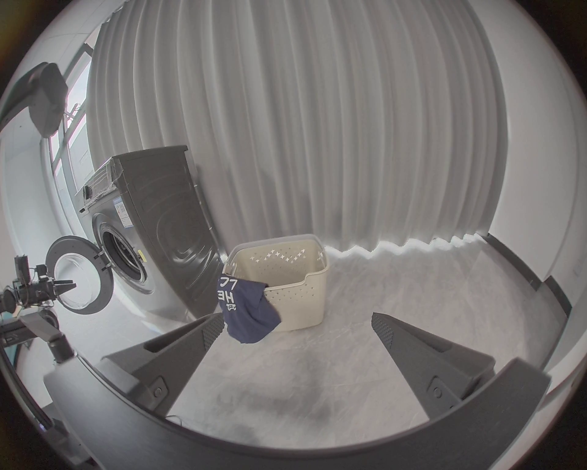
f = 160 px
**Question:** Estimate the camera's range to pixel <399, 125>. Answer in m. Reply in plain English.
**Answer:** The range from the camera to pixel <399, 125> is 0.662 meters.

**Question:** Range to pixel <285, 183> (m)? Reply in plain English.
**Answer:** The range from the camera to pixel <285, 183> is 0.855 meters.

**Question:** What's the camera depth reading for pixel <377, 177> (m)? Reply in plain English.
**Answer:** The camera depth at pixel <377, 177> is 0.788 meters.

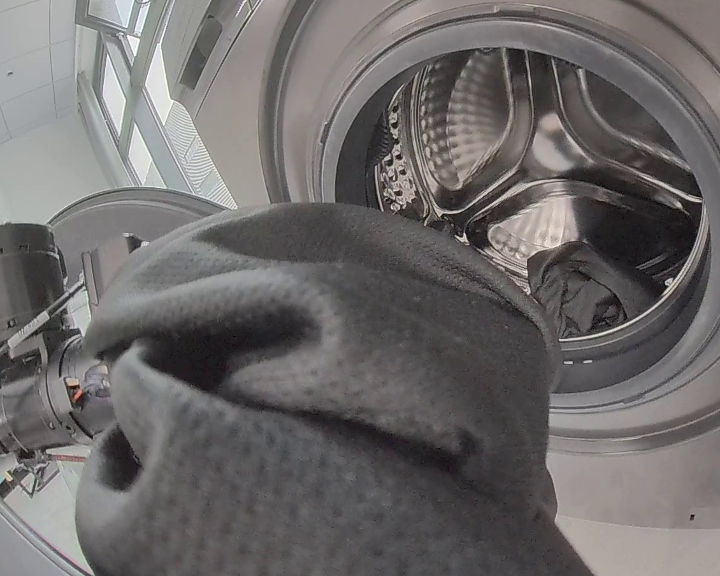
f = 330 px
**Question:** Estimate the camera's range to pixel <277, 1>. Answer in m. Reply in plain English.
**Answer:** The range from the camera to pixel <277, 1> is 0.182 meters.

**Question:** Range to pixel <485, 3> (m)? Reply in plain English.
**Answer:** The range from the camera to pixel <485, 3> is 0.116 meters.

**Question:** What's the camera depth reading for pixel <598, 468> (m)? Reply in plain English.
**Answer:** The camera depth at pixel <598, 468> is 0.272 meters.

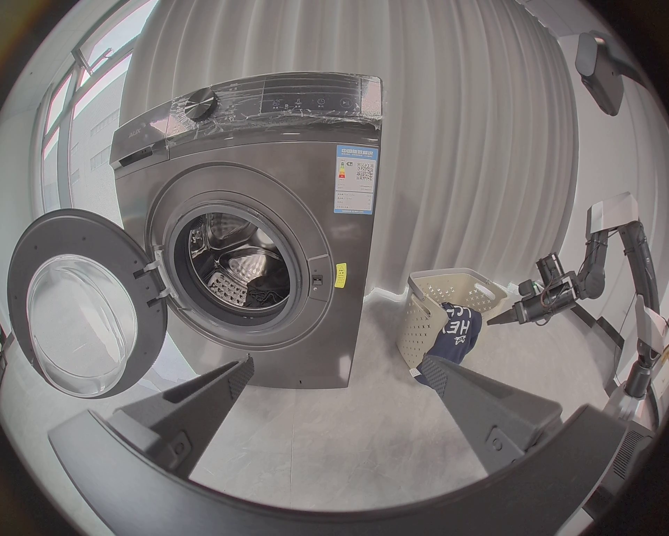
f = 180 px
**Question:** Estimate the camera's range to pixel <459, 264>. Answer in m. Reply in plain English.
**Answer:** The range from the camera to pixel <459, 264> is 1.018 meters.

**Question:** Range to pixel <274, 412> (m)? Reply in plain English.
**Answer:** The range from the camera to pixel <274, 412> is 0.483 meters.

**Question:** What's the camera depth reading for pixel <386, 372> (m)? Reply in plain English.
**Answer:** The camera depth at pixel <386, 372> is 0.645 meters.

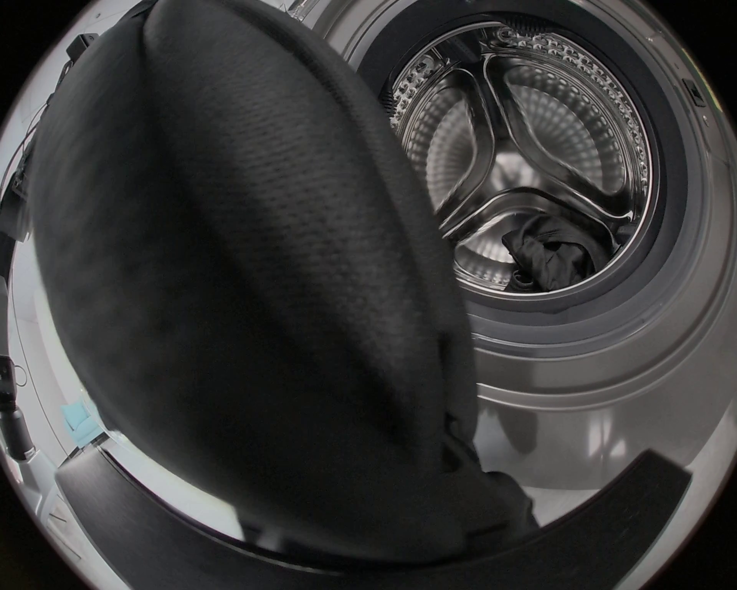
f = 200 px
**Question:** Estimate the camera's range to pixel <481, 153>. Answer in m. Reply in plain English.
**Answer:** The range from the camera to pixel <481, 153> is 0.295 meters.

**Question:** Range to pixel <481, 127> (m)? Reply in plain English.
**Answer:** The range from the camera to pixel <481, 127> is 0.271 meters.

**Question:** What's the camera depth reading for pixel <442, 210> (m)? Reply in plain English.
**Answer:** The camera depth at pixel <442, 210> is 0.415 meters.

